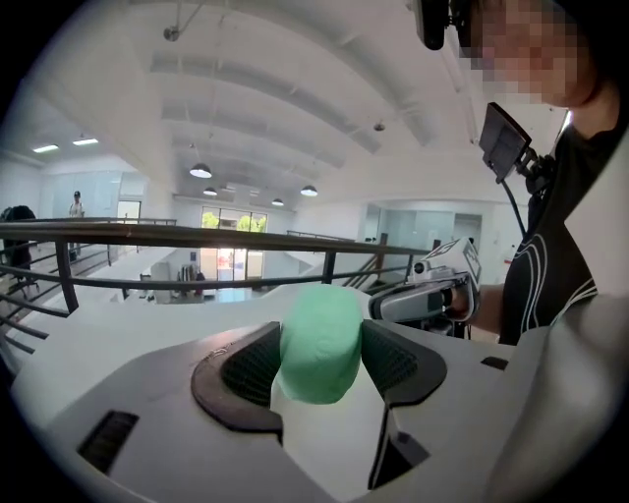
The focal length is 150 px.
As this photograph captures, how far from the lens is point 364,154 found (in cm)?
387.5

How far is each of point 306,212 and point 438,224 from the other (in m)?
5.059

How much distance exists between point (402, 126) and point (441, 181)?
1.456 meters

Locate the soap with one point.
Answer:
[320, 344]

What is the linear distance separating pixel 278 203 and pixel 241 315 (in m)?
6.369

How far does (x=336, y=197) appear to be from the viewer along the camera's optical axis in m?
5.043

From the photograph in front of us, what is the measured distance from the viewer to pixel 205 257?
5806 mm

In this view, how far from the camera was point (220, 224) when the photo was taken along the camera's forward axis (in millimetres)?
5809

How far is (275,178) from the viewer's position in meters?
5.586

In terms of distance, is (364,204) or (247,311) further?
(364,204)

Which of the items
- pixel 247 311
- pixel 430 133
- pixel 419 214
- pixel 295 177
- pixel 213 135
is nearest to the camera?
pixel 247 311

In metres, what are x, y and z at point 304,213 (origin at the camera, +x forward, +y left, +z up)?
(6.526, 0.567, 1.639)

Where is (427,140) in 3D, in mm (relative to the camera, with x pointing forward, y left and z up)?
(2439, -2484, 2471)

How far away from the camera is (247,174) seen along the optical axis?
5.112 m

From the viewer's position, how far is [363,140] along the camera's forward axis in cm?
317.8

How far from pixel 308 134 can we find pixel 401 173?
2.602 m

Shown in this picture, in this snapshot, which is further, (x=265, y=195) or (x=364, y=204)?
(x=265, y=195)

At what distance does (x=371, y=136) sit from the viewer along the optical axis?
9.755 feet
